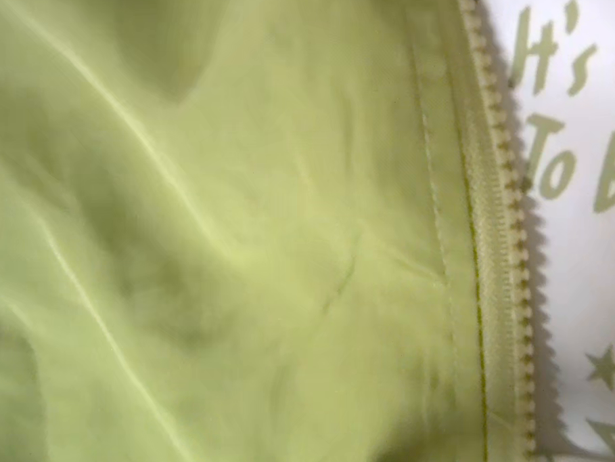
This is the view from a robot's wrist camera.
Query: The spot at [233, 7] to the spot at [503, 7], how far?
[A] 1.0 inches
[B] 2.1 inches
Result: B
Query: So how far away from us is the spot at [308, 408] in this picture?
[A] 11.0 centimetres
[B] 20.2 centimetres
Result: A
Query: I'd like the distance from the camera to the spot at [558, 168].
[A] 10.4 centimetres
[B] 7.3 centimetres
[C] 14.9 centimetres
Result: B
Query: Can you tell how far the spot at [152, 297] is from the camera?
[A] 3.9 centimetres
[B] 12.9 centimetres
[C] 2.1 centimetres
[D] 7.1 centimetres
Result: B
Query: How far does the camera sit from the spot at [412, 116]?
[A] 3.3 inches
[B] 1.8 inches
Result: A
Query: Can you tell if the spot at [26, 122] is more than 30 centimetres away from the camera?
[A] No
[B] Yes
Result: A
